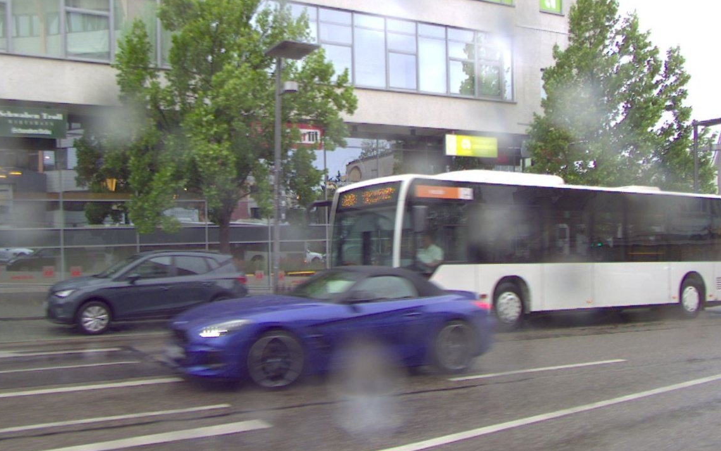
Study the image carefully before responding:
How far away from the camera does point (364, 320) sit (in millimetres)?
7310

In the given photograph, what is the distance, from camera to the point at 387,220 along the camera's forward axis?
1220cm

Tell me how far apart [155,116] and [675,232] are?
46.5 feet

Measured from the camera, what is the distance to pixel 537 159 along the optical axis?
89.7 ft

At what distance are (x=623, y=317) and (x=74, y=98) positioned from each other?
1674 cm

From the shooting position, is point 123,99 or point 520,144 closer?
point 123,99

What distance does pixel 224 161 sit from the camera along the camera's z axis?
15.6m

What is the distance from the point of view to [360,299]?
292 inches

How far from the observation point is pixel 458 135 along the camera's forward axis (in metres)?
28.6

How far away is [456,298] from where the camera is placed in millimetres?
8149

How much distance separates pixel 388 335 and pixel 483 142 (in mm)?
22871

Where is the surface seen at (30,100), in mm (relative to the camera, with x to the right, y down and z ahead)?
(-10826, -3973, 19290)

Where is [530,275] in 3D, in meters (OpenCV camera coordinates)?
(3.35, 0.98, 13.13)

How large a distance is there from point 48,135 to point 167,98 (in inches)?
262

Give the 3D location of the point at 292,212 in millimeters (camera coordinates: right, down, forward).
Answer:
(-2346, -419, 21157)

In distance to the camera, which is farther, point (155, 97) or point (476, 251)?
point (155, 97)

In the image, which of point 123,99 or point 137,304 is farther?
point 123,99

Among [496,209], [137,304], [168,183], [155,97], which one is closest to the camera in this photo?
[137,304]

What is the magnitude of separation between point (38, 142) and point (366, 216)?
14118mm

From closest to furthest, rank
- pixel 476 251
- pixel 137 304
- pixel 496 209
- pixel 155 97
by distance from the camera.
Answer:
pixel 137 304
pixel 476 251
pixel 496 209
pixel 155 97

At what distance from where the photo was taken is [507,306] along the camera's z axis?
851 cm

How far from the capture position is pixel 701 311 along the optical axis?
1622cm

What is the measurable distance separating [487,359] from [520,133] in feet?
78.3
